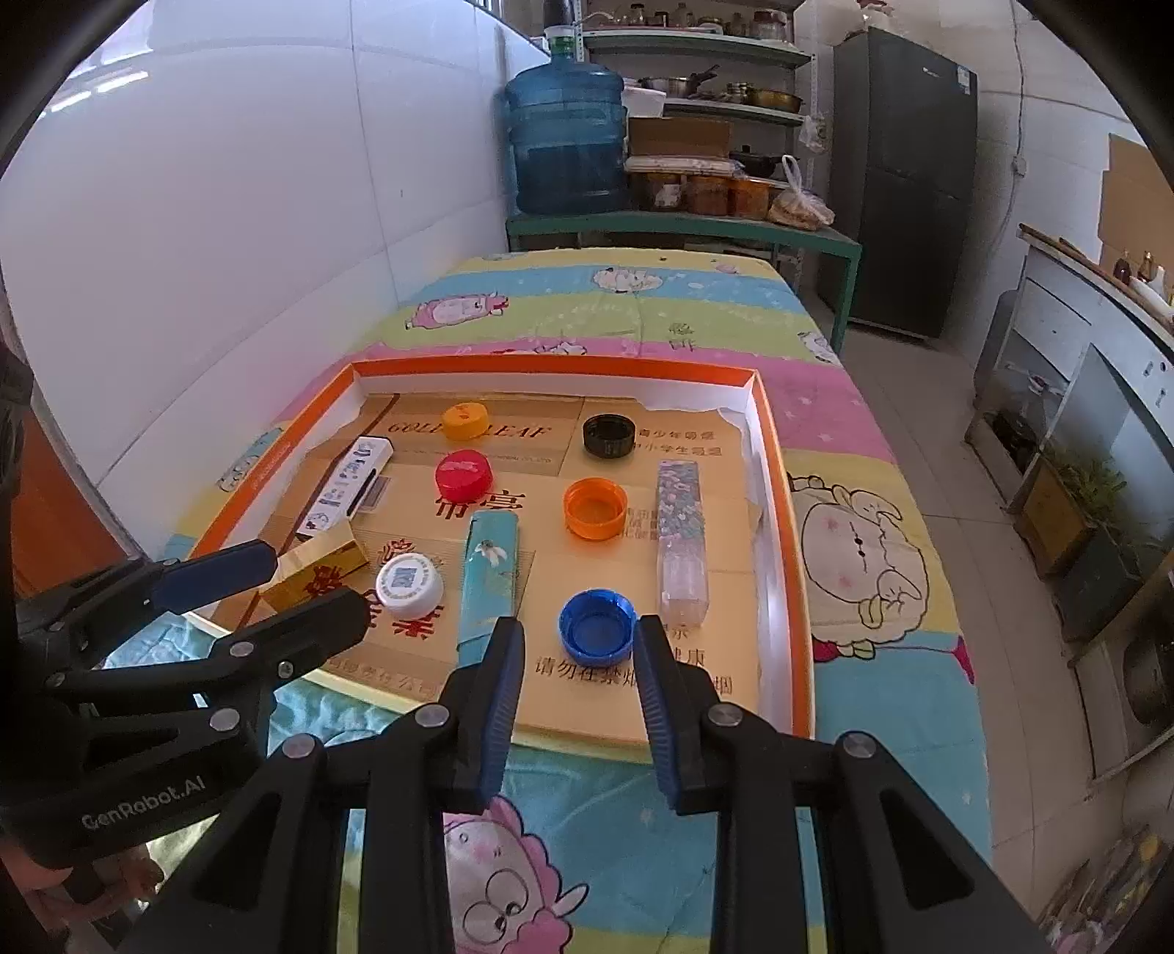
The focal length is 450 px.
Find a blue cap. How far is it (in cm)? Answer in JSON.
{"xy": [596, 626], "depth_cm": 17.8}
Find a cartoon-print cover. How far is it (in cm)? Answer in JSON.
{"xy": [866, 558], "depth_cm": 19.8}
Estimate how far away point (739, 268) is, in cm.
54.7
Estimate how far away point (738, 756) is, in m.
0.064
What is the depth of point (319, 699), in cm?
16.0
